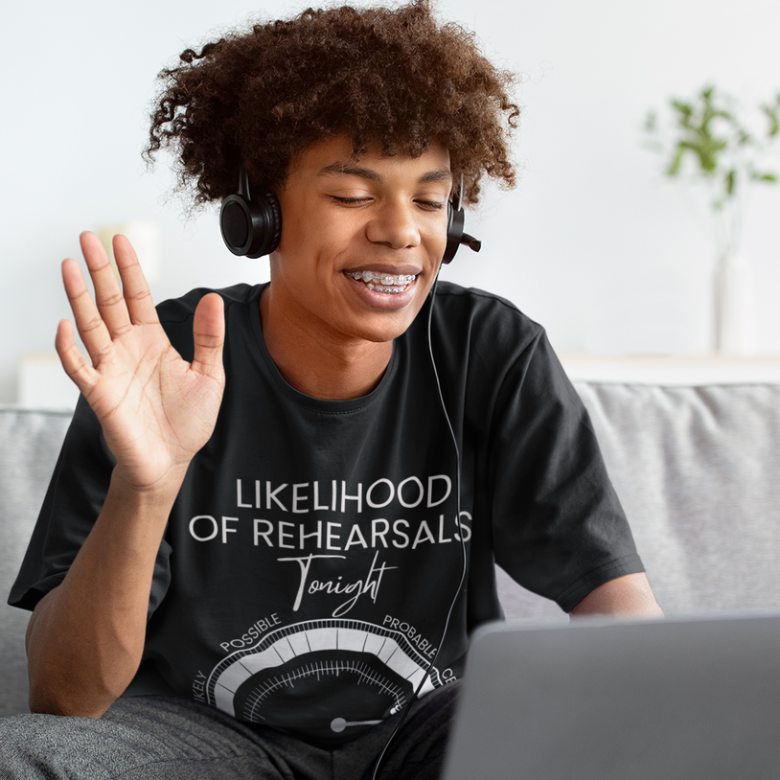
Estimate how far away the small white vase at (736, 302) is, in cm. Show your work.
Edge pixels: (735, 250), (734, 355)
True size ≈ 31.1 cm
Apparent size = √((735 - 734)² + (355 - 250)²) = 105 px
Focal length ≈ 1020 px
Depth = focal length · true size / apparent size = 1020 · 31.1 / 105 = 302.1 cm
